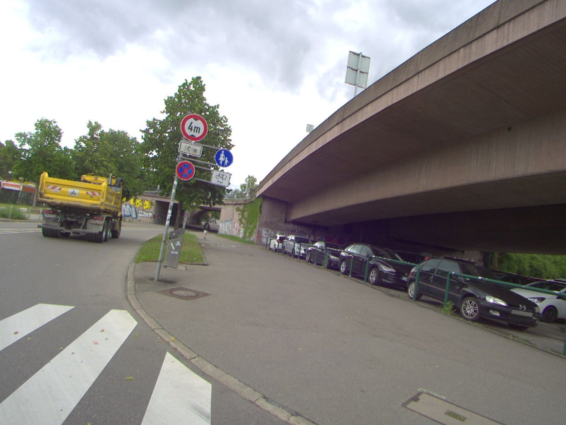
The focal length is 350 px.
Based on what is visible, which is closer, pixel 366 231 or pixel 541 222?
pixel 541 222

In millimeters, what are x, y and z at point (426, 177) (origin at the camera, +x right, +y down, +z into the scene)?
(6994, -1618, 17198)

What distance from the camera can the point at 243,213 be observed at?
5229 cm

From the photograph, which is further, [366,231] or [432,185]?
[366,231]

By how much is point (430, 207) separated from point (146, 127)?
53.2 ft

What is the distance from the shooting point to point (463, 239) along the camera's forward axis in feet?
110

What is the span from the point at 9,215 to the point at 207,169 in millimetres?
15378

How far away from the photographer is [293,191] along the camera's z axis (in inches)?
1359

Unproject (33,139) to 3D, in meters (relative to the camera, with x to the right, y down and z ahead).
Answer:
(-27.43, -7.68, 38.18)

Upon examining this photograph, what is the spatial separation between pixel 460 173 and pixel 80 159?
4528cm

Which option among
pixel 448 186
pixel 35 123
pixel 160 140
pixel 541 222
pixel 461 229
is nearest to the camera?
pixel 448 186

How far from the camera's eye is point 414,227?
37029 mm

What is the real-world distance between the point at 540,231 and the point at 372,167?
12.0 m

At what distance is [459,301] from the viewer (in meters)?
8.79

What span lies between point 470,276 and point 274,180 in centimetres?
2322

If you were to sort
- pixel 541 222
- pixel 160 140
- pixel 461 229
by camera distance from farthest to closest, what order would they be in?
pixel 461 229
pixel 541 222
pixel 160 140

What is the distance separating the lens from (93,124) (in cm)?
4838

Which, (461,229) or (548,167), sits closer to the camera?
(548,167)

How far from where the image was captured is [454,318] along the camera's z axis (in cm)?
809

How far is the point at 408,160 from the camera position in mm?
18808

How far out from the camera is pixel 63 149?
40.3 metres

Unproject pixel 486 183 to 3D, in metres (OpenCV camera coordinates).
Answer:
(8.13, -1.11, 14.07)

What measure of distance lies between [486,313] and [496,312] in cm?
21
